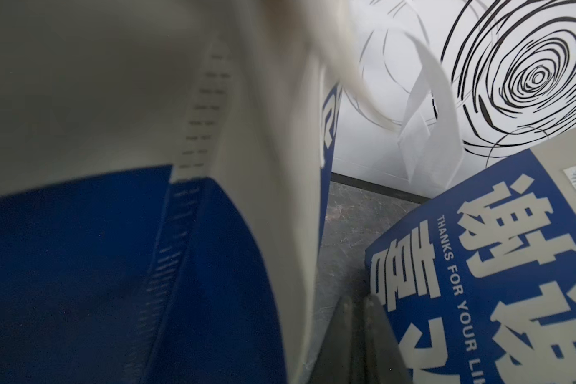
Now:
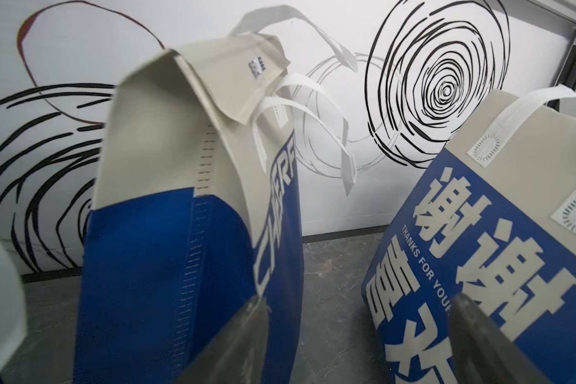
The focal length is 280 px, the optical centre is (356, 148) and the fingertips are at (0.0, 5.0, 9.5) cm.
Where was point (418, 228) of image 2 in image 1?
[460, 228]
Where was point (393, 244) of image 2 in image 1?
[420, 230]
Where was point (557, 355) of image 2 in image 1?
out of view
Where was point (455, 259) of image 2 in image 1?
[498, 291]
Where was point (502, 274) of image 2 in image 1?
[563, 347]
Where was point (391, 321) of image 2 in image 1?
[391, 312]
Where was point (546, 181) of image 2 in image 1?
out of view
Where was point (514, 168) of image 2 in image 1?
out of view
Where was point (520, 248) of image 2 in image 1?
out of view
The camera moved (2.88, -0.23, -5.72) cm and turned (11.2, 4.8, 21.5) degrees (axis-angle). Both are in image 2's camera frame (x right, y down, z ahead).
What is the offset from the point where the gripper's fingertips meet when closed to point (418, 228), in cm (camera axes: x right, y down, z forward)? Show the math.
In image 1: (460, 228)
Lens distortion: small
Without the rotation = (460, 228) rotated by (-11.2, -4.8, -21.5) degrees = (473, 244)
Disparity in x = 473 - 418 = 55 px
Pixels from centre = 473 - 356 = 117 px
Depth = (focal length * move right - pixels from centre * move ahead) / disparity = (280 * 2.88 - 117 * (-5.72)) / 55 = (806.4 - (-669.24)) / 55 = 1475.64 / 55 = 26.8 cm
Right of the camera ≈ 5.9 cm
Down from the camera ≈ 7.2 cm
Offset = (right, down, depth) - fingertips = (5.9, 7.2, 26.8) - (0.0, 5.0, 9.5) = (5.9, 2.2, 17.3) cm
Between the fingers? no
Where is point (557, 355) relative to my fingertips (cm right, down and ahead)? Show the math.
In image 1: out of view, so can't triangulate
Depth ≈ 15.2 cm
Right of the camera ≈ 10.9 cm
Down from the camera ≈ 10.6 cm
Offset = (right, down, depth) - fingertips = (10.9, 10.6, 15.2) - (0.0, 5.0, 9.5) = (10.9, 5.6, 5.7) cm
Between the fingers? no
